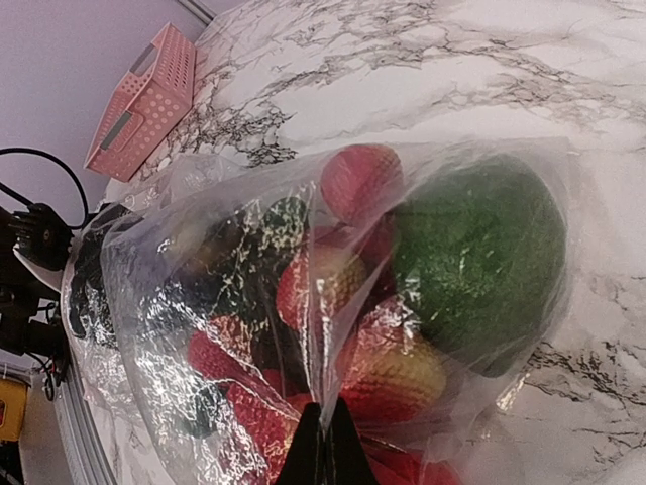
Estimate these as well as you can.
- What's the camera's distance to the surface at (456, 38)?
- 21.6 centimetres.
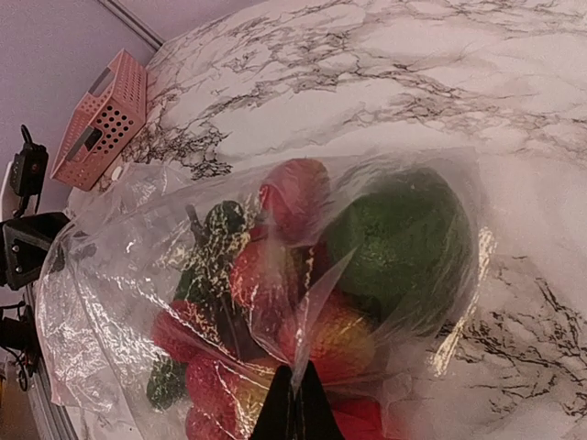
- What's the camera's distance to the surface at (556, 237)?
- 12.5 centimetres.
